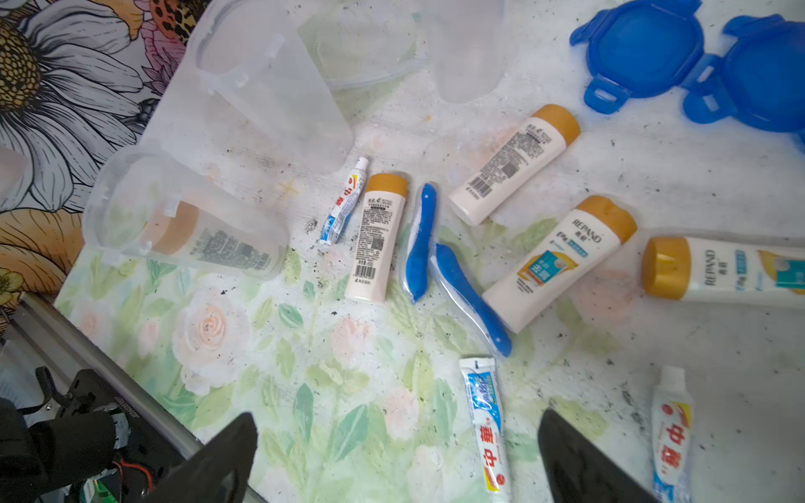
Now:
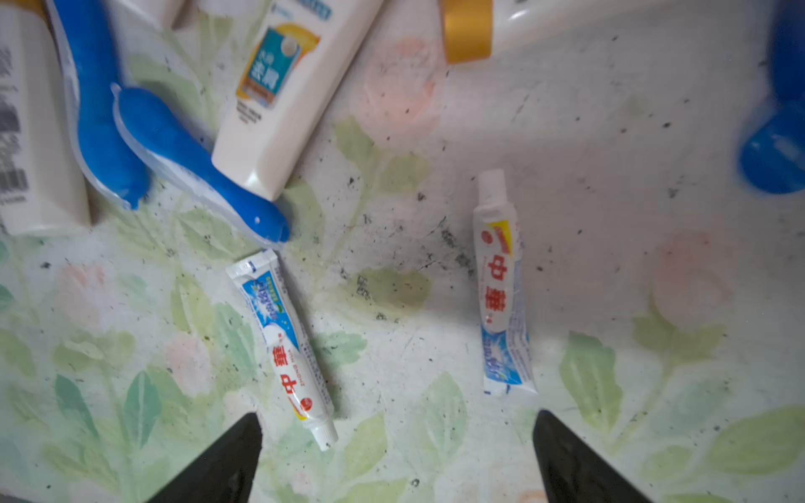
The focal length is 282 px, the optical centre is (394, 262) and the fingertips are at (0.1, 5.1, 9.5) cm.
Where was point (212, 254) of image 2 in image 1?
[447, 345]
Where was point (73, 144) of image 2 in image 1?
[401, 263]
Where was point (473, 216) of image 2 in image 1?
[654, 390]
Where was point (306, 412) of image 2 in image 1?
[499, 486]
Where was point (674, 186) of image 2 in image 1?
out of view
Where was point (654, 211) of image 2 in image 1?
out of view
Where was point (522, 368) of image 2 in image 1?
out of view
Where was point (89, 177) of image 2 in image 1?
[400, 280]
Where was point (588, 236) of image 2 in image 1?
[749, 438]
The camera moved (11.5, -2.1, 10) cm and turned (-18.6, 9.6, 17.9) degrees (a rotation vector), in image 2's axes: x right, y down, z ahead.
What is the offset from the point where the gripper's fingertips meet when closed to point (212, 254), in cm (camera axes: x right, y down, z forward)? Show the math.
Match in image 1: (447, 345)
Lens distortion: small
With the camera's turn undone = (447, 345) rotated by (18.6, -9.6, -17.9) degrees = (406, 240)
Disparity in x = 406 - 212 = 194 px
Pixels from centre = 406 - 394 = 12 px
Depth = (focal length * move right - pixels from centre * move ahead) / disparity = (282 * 11.5 - 12 * 10) / 194 = (3243 - 120) / 194 = 3123 / 194 = 16.1 cm
Right of the camera = (x - centre x) * depth / focal length = (212 - 394) * 16.1 / 282 = -10.4 cm
Down from the camera = (y - centre y) * depth / focal length = (254 - 262) * 16.1 / 282 = -0.5 cm
From the fingertips = (right, down, depth) - fingertips = (-10.4, -0.5, 16.1) - (0.1, 5.1, 9.5) = (-10.5, -5.6, 6.6) cm
If I closed now, would that point be between the fingertips? no
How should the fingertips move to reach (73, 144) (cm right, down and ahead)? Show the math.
Match in image 1: (401, 263)
Lens distortion: small
With the camera's turn undone = (401, 263) rotated by (18.6, -9.6, -17.9) degrees = (338, 174)
Disparity in x = 338 - 73 = 265 px
Pixels from centre = 338 - 394 = -56 px
Depth = (focal length * move right - pixels from centre * move ahead) / disparity = (282 * 11.5 - (-56) * 10) / 265 = (3243 - (-560)) / 265 = 3803 / 265 = 14.4 cm
Right of the camera ≈ -16.4 cm
Down from the camera ≈ -5.6 cm
From the fingertips = (right, down, depth) - fingertips = (-16.4, -5.6, 14.4) - (0.1, 5.1, 9.5) = (-16.5, -10.7, 4.9) cm
If I closed now, would that point be between the fingertips? no
